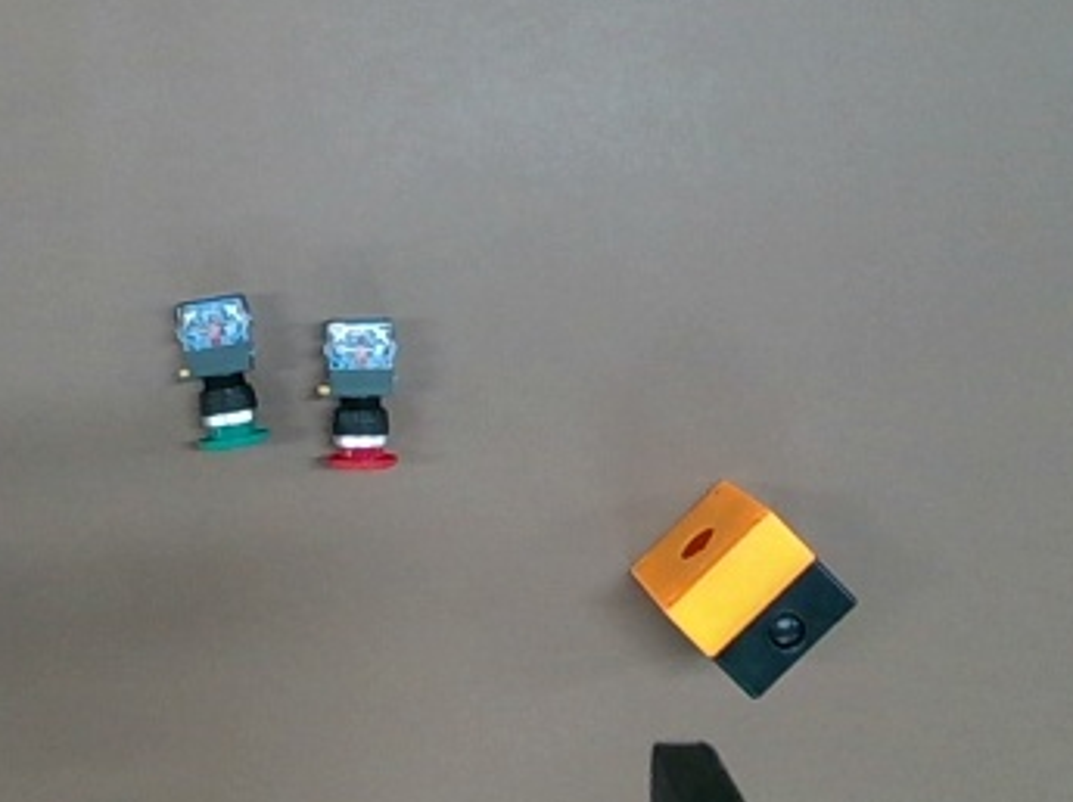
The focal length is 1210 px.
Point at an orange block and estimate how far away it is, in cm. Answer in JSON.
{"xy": [726, 561], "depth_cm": 58.0}
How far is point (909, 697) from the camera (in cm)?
66.8
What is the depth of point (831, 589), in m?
0.583
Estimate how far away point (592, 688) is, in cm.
66.2
